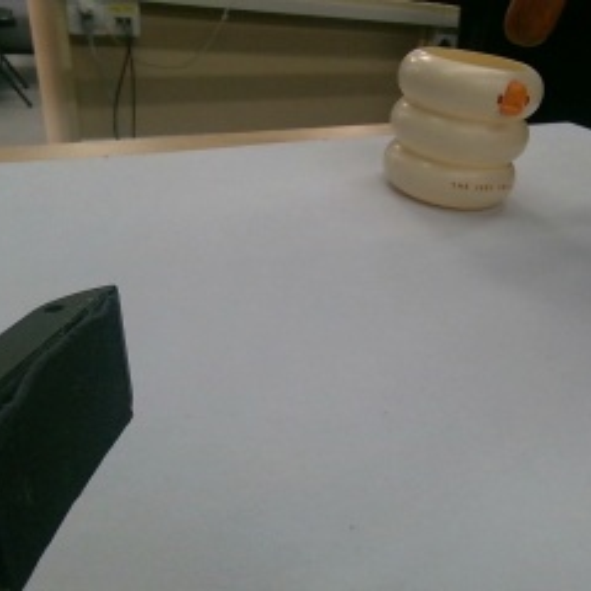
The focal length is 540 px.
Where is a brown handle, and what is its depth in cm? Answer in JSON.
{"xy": [520, 28], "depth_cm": 32.8}
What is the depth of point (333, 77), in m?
1.748
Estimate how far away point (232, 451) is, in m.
0.185
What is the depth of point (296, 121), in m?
1.760
